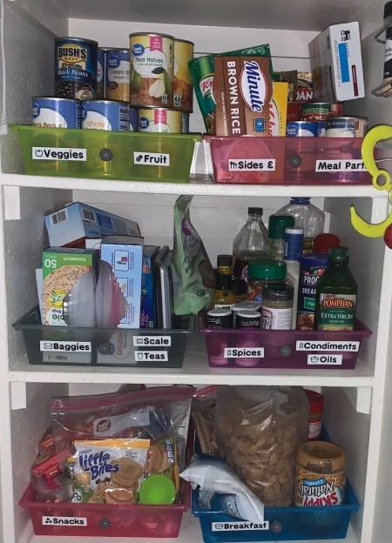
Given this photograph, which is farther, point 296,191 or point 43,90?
point 43,90

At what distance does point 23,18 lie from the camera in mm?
1017

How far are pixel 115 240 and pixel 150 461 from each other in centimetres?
44

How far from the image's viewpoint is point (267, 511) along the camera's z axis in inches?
42.5

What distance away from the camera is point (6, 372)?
100 centimetres

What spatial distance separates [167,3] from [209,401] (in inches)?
34.2

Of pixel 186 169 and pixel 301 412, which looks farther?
pixel 301 412

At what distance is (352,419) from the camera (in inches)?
45.9

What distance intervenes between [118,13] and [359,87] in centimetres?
54

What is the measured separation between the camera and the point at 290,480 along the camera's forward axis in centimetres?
113

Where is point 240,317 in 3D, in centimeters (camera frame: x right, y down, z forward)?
(8, 8, 103)

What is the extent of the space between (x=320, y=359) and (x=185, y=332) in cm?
26

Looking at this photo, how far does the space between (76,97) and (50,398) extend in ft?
2.29

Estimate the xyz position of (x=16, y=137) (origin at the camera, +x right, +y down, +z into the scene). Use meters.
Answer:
(-0.32, -0.24, 1.00)

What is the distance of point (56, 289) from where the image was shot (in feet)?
3.29

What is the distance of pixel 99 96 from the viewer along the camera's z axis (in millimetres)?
1129

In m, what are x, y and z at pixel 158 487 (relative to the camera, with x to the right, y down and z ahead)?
(-0.07, 0.42, 1.07)

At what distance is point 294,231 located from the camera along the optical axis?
112cm

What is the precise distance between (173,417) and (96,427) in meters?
0.16

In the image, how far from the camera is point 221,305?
1.08m
